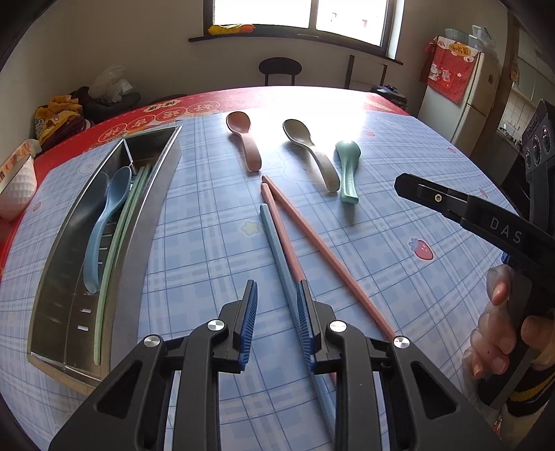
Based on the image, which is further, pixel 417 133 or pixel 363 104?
pixel 363 104

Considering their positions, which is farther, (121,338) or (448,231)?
(448,231)

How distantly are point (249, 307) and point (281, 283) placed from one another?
59 mm

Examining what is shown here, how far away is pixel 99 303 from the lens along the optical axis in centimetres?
11.9

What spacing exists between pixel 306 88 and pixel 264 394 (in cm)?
66.9

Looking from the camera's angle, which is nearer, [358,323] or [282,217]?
[358,323]

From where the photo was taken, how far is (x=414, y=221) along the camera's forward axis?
0.197 metres

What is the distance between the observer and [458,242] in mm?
182

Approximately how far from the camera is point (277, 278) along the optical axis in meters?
0.152

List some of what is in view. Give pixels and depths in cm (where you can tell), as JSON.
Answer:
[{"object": "blue chopstick", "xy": [277, 250], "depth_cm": 16.3}, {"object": "red cloth", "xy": [138, 117], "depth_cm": 37.3}, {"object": "fridge", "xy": [449, 116]}, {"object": "blue spoon", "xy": [103, 215], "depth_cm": 15.8}, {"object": "beige spoon", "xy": [312, 152], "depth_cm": 23.3}, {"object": "black chair", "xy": [280, 69], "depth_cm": 97.4}]

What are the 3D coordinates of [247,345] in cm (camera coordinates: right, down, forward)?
(-1.1, 4.4, 7.4)

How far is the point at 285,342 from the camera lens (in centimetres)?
12.2

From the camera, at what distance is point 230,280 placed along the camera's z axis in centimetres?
14.9

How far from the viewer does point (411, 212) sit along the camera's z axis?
0.676ft

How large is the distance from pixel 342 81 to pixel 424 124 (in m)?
1.058

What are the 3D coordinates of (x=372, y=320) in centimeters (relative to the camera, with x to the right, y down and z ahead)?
(6.9, 6.4, 13.2)

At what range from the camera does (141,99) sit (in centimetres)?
87.1

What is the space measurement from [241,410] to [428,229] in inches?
9.38
